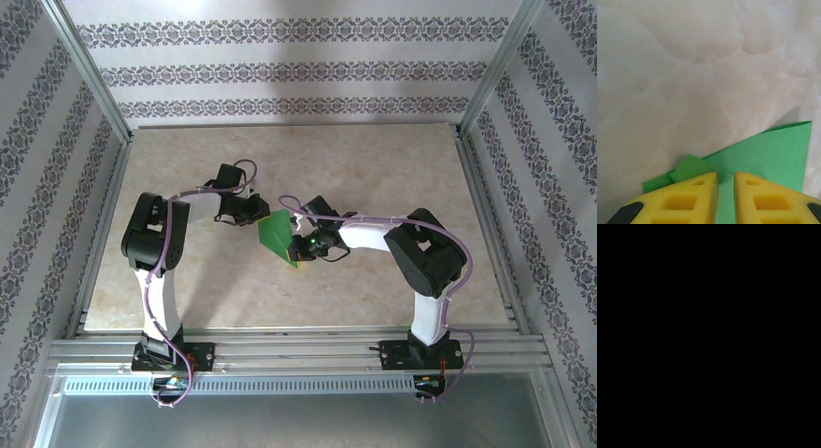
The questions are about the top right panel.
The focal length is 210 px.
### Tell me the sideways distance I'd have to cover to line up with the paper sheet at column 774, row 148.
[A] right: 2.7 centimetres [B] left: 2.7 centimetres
A

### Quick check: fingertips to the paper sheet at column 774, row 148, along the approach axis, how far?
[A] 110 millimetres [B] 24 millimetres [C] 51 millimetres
B

